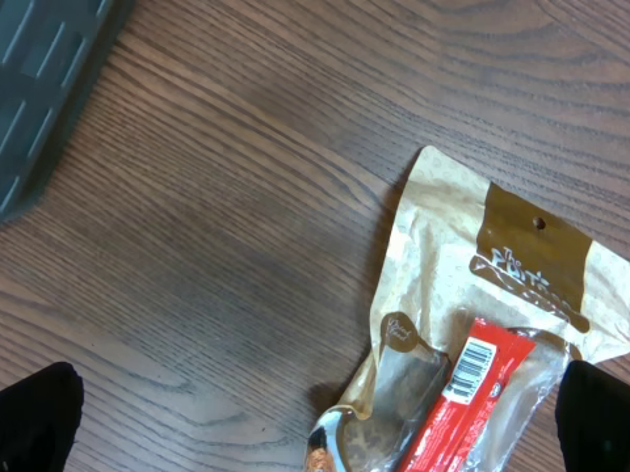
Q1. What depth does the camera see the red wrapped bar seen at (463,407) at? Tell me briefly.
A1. Maybe 20.9 centimeters.

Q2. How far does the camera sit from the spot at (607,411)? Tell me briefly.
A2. 7.7 centimeters or so.

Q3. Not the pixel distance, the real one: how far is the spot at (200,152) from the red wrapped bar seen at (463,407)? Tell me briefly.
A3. About 19.5 centimeters.

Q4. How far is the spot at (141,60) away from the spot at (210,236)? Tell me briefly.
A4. Roughly 10.7 centimeters.

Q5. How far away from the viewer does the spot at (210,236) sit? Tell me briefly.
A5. I'd say 24.8 centimeters.

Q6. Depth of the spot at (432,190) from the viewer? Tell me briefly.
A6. About 23.1 centimeters.

